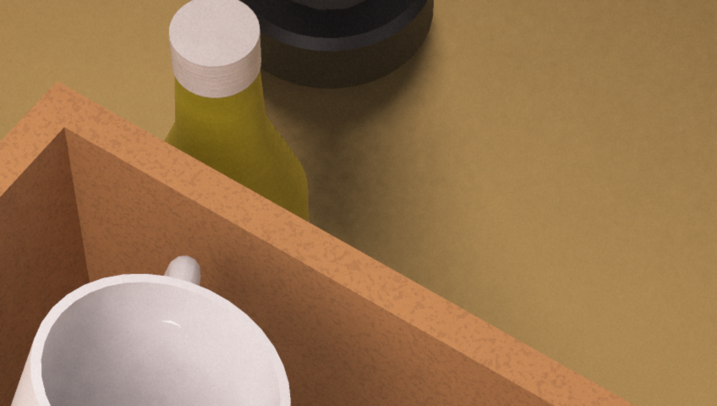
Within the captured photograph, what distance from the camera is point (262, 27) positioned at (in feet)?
3.38

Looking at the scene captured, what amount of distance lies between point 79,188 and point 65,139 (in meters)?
0.03

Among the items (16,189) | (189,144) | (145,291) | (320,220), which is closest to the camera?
(145,291)

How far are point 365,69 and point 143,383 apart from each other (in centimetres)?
34.4

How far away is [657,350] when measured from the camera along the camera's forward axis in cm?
97.4

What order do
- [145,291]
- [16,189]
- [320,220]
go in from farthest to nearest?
[320,220], [16,189], [145,291]

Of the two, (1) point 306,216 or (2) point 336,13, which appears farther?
(2) point 336,13

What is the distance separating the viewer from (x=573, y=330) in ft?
3.21

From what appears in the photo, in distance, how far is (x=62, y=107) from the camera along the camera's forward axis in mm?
769

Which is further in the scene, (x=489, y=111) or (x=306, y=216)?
(x=489, y=111)

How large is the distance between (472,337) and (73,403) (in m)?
0.12

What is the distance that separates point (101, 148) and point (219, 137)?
52 mm

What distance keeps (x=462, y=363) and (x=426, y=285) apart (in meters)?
0.27

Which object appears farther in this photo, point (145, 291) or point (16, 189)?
point (16, 189)

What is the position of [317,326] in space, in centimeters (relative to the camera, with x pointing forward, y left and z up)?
(76.1, 1.3, -4.0)

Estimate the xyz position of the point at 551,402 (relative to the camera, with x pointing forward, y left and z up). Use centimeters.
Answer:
(70.7, -5.8, -6.0)

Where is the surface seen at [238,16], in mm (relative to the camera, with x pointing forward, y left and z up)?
(777, 40, 62)

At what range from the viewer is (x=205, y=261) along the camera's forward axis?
77.5 cm

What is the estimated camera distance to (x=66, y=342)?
2.264 feet

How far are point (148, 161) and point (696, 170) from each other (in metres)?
0.34

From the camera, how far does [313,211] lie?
3.322 ft

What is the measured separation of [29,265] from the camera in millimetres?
792

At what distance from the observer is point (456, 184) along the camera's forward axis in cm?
102.1
